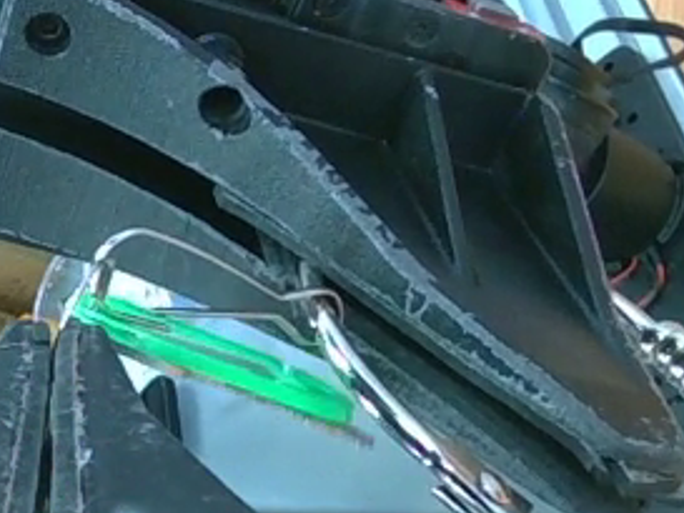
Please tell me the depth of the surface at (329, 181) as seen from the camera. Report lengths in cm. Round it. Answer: 17 cm
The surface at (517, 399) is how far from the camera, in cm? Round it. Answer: 16 cm
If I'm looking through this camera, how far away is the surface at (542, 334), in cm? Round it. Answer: 17 cm
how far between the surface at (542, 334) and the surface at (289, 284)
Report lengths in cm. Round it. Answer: 4 cm
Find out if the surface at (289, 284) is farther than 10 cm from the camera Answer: yes
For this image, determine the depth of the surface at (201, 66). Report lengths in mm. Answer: 172 mm
